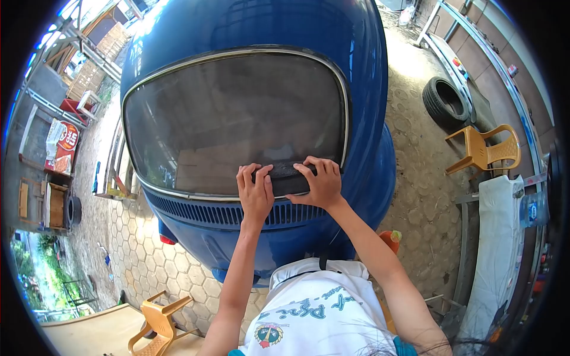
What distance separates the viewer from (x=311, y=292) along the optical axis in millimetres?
346

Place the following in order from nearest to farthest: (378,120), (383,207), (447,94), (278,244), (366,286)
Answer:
(366,286) < (378,120) < (278,244) < (383,207) < (447,94)

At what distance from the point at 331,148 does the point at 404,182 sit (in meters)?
1.308

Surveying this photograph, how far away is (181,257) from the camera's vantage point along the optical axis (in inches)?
59.31

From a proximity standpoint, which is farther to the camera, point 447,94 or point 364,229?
point 447,94

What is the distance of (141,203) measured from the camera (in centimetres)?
167.3

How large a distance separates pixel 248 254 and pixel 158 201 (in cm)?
42.9

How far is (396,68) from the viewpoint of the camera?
5.104ft

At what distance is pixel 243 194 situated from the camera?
427 mm

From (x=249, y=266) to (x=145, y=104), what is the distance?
78.3 centimetres

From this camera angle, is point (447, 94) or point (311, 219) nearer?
point (311, 219)

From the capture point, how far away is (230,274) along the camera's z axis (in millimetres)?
386

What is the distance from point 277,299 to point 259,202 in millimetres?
229

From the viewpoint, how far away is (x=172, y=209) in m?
0.555

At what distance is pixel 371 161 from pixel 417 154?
1.353m

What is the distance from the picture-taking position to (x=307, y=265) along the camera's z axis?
0.523 meters

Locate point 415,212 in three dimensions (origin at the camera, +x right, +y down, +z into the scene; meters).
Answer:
(1.181, 0.244, 1.307)

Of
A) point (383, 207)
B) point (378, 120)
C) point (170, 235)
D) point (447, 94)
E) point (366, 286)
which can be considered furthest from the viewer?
point (447, 94)

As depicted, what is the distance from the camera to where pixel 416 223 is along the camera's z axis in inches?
50.99

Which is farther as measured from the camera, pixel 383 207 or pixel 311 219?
pixel 383 207

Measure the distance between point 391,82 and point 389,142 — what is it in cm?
143.8

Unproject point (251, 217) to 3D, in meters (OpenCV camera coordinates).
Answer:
(-0.075, 0.076, 0.423)

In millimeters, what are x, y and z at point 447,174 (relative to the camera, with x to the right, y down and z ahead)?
(1719, -113, 1325)
